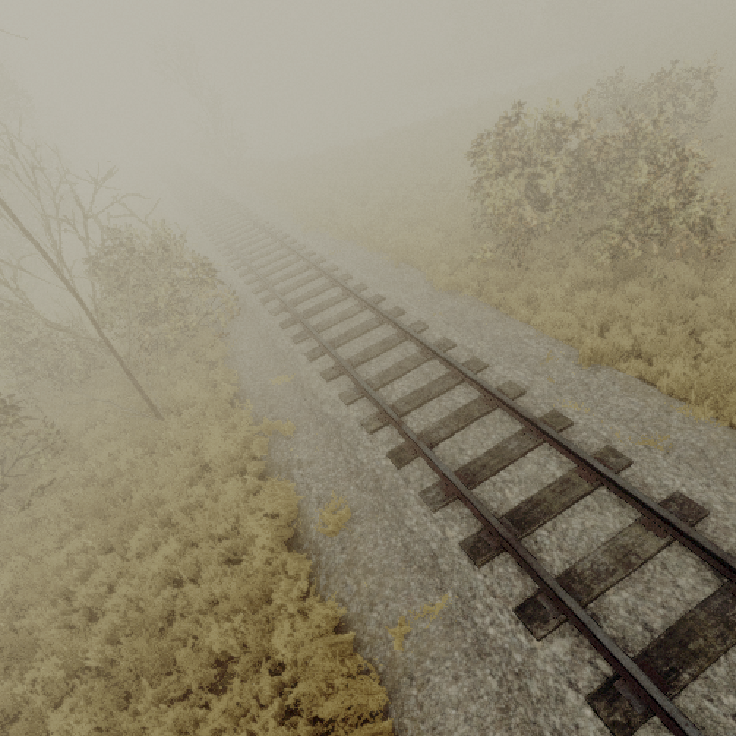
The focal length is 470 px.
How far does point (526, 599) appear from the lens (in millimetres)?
4864

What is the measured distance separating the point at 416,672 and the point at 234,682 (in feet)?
7.11

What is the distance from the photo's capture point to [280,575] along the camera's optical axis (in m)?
6.58

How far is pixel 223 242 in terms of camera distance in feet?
67.0

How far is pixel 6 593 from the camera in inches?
327

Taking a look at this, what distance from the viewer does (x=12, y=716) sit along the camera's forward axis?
20.9ft

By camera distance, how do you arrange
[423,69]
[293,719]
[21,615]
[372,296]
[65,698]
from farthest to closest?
[423,69] → [372,296] → [21,615] → [65,698] → [293,719]

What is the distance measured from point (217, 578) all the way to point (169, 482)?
291 centimetres

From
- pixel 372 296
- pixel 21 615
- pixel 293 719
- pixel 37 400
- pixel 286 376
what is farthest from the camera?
pixel 37 400

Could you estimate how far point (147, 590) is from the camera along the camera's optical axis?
6993 millimetres

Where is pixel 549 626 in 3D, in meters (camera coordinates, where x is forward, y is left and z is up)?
(4.56, -1.89, -2.69)

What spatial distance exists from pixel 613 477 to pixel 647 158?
884 centimetres

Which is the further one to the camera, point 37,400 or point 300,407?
point 37,400

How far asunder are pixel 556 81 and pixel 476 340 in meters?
26.3

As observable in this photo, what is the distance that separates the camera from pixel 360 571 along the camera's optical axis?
6.02 metres

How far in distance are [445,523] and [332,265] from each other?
1015 cm

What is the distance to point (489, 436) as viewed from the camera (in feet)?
23.1

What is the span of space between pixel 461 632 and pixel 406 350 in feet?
18.9

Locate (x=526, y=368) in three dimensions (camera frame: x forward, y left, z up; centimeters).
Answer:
(829, -286, -2)

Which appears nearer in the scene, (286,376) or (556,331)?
(556,331)

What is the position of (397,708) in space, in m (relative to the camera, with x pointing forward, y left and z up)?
(4.66, -0.31, -3.61)

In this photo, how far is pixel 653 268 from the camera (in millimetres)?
9961

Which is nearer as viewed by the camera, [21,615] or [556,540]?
[556,540]
